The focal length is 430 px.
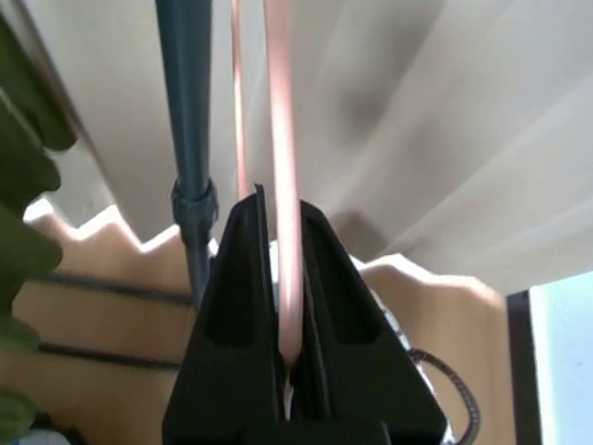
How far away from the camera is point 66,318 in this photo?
94.4 centimetres

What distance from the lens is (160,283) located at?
101.3cm

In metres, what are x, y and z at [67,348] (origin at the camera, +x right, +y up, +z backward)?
(-0.524, -0.287, -0.927)

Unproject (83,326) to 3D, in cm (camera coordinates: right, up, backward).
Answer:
(-49.5, -24.2, -94.8)

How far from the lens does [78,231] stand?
100.7 centimetres

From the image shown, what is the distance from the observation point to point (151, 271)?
1019mm

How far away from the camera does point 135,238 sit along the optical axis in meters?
1.020

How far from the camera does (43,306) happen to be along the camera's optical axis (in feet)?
3.090

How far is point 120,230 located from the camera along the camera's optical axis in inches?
40.01

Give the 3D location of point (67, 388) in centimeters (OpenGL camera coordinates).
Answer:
(-51.3, -37.2, -90.5)

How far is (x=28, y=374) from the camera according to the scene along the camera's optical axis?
2.931 feet

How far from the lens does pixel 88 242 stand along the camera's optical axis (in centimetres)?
99.6
